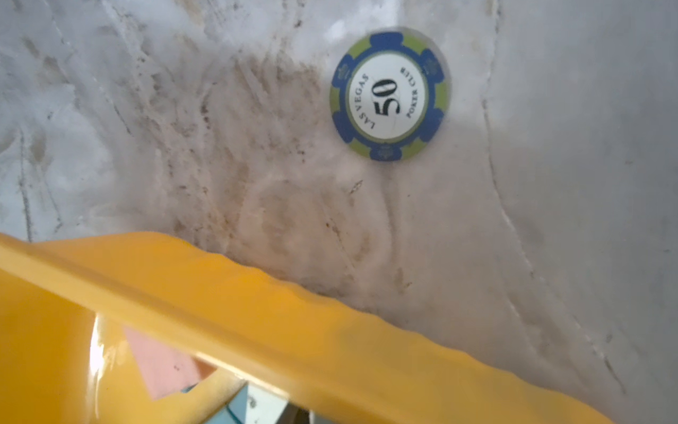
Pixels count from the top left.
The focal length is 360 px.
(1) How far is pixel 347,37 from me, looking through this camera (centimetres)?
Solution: Around 12.3 centimetres.
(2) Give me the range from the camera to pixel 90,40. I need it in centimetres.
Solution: Around 15.4 centimetres.
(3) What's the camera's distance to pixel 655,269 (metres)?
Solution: Around 0.103 metres.
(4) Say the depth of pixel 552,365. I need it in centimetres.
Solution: Around 11.6 centimetres.
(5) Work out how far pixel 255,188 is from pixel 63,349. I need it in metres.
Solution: Around 0.103 metres.
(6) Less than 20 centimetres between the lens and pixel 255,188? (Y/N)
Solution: Y.
